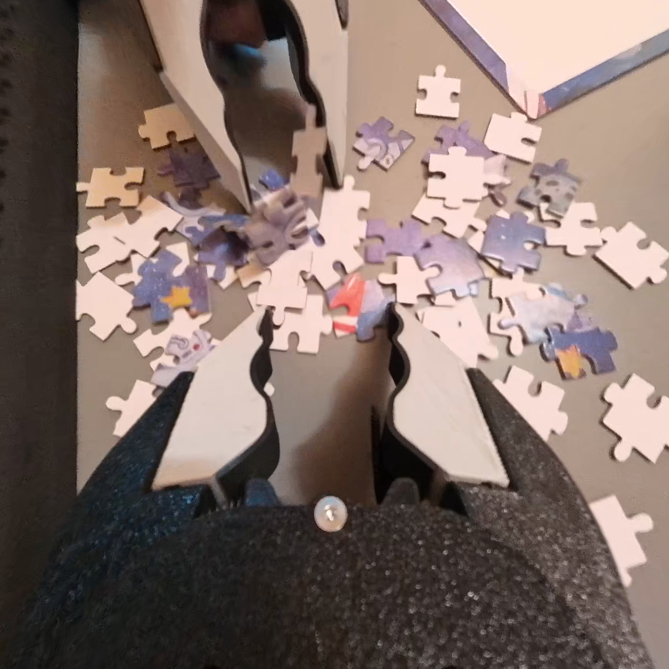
**Does the gap between the lens and pixel [486, 212] exceed 40 centimetres? Answer yes or no.**
no

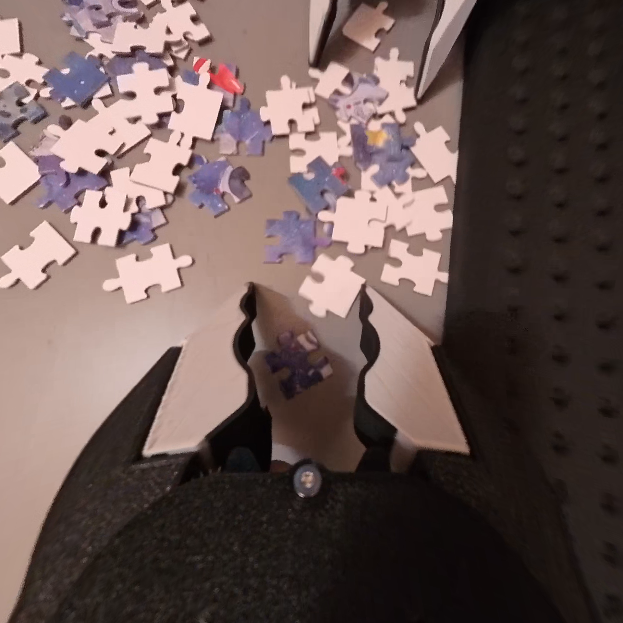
**Does the gap between the lens and the black dimpled mat at [539, 236] exceed 31 centimetres? Answer yes or no.**
no

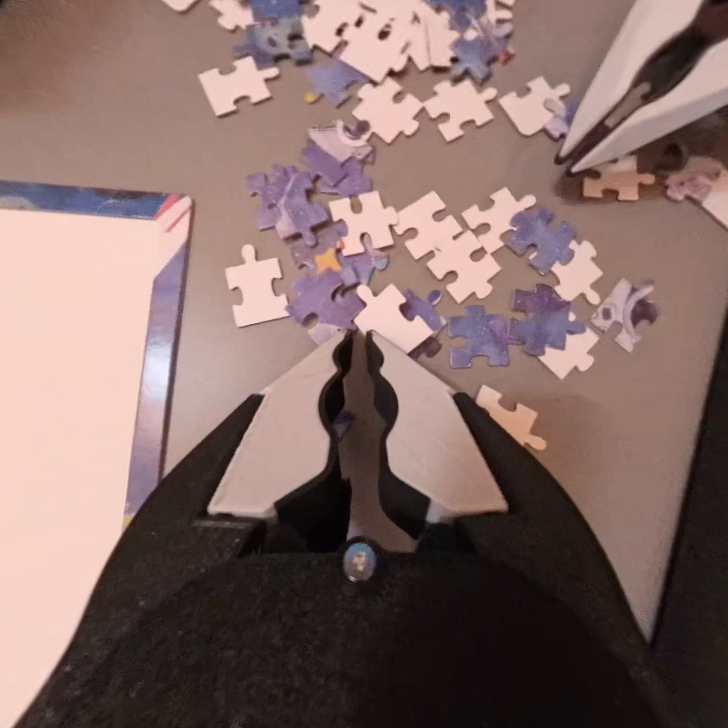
**Does the gap between the lens and pixel [7, 324] exceed 10 centimetres? Answer yes or no.**
yes

